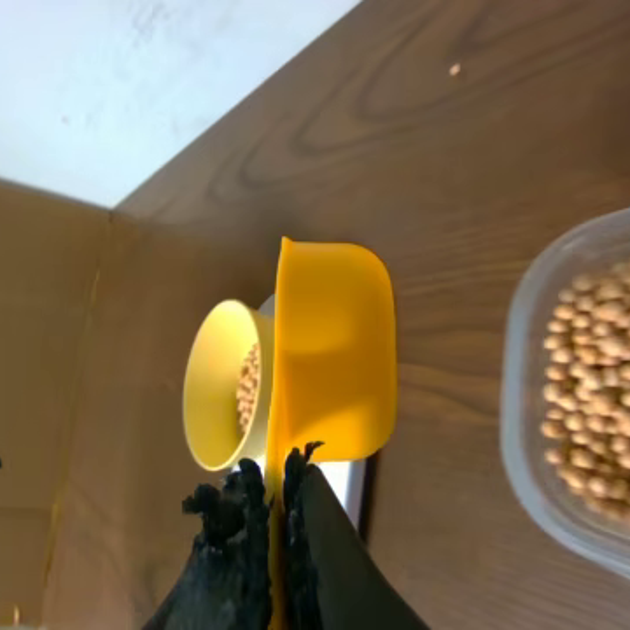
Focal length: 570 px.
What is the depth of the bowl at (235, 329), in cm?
41.2
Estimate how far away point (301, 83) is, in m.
0.560
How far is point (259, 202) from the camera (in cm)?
59.1
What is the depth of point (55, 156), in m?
0.941
